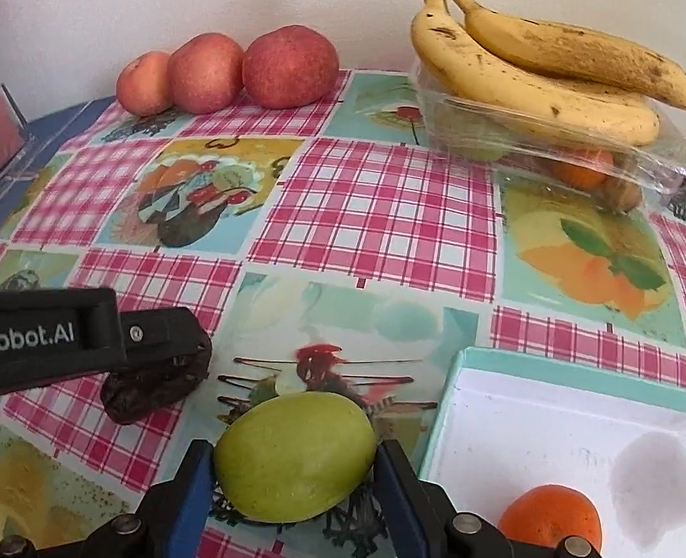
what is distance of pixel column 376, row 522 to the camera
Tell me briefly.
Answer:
About 12.3cm.
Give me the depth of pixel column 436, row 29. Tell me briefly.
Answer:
Maybe 18.4cm.
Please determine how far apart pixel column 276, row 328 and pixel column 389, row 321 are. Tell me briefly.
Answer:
Somewhere around 5.0cm.
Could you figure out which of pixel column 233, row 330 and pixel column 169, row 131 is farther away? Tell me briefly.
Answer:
Pixel column 169, row 131.
